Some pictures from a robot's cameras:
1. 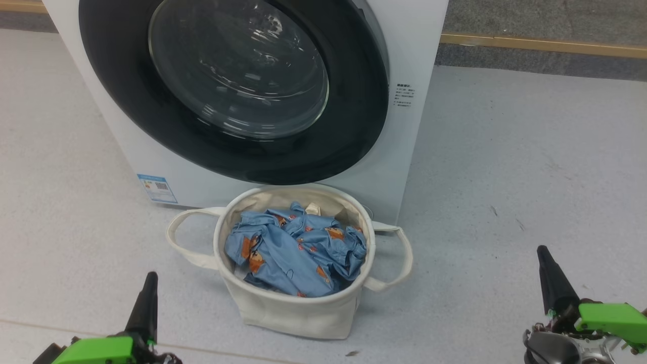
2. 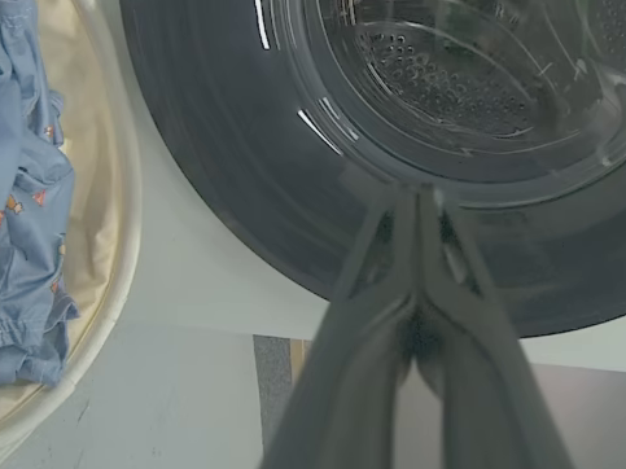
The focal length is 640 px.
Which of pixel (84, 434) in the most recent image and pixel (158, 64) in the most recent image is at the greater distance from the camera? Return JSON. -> {"estimate": "pixel (84, 434) in the most recent image"}
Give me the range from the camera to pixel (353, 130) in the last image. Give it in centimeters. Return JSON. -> {"estimate_cm": 49.1}
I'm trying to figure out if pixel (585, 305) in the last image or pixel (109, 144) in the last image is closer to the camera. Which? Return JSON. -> {"estimate": "pixel (585, 305) in the last image"}
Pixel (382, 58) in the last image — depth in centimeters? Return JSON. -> {"estimate_cm": 46.8}
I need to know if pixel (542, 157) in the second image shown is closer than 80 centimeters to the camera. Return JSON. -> {"estimate": true}
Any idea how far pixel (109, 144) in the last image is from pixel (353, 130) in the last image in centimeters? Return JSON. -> {"estimate_cm": 18.7}
